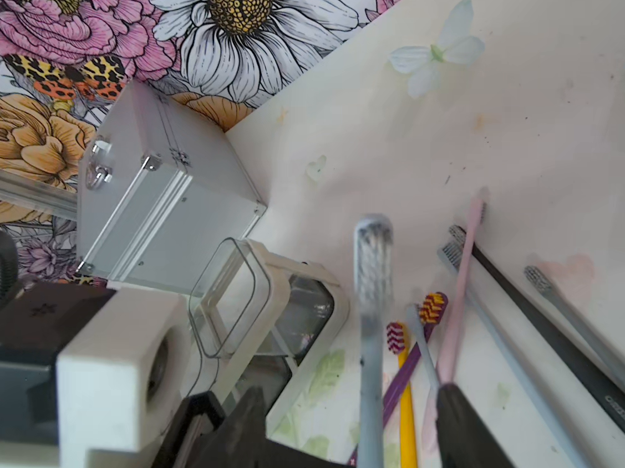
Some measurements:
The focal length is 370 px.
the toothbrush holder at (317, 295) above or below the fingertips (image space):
above
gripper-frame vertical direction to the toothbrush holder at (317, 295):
down
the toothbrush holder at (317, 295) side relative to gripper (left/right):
left
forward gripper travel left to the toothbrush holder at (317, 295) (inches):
8.3
